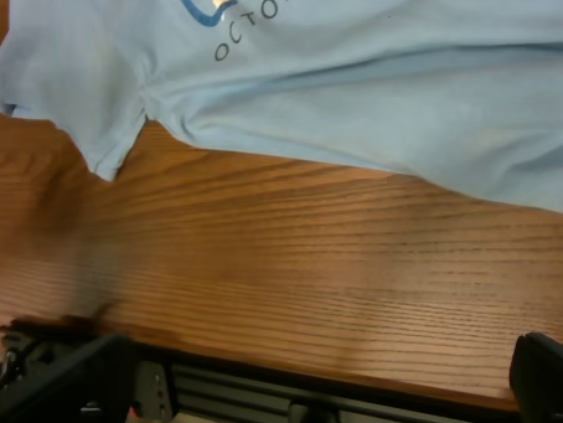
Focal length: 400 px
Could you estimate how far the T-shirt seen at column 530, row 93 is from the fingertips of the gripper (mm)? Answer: 210mm
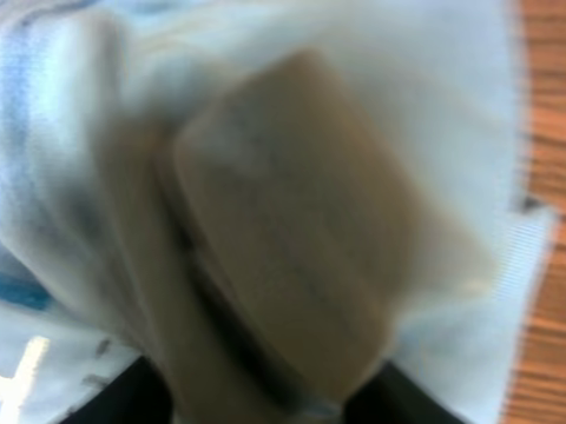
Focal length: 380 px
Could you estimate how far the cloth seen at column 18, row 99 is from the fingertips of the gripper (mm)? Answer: 87mm
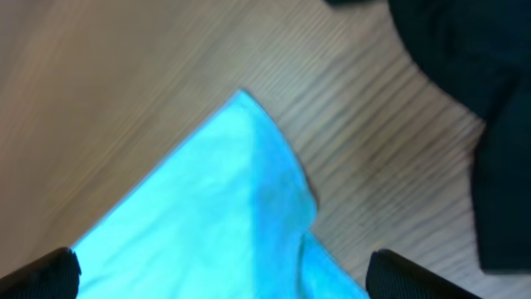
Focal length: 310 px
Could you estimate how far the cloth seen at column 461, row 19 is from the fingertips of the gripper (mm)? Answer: 221mm
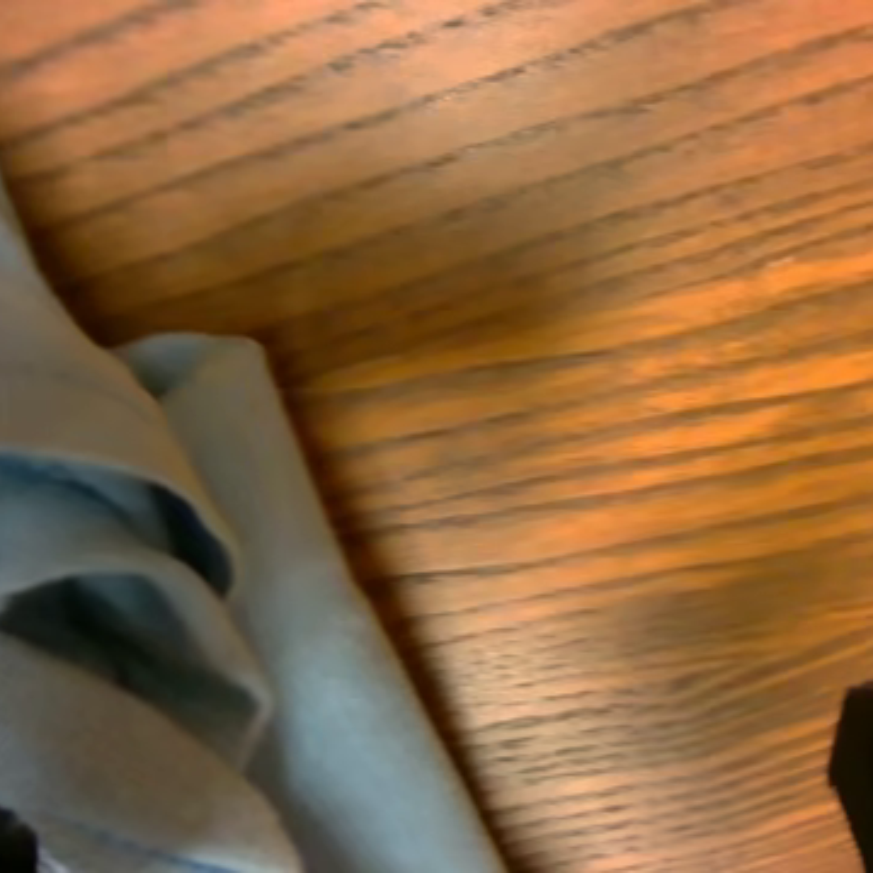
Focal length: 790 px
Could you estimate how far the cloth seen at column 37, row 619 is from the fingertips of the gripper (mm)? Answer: 72mm
